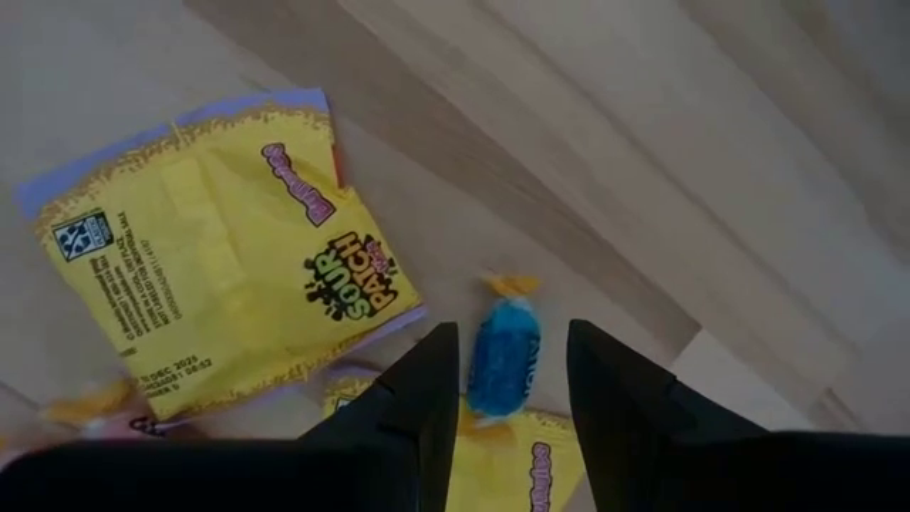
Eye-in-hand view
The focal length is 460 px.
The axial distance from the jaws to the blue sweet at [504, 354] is 18mm.
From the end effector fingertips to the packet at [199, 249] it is 79mm.
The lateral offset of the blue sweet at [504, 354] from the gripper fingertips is 2mm right.
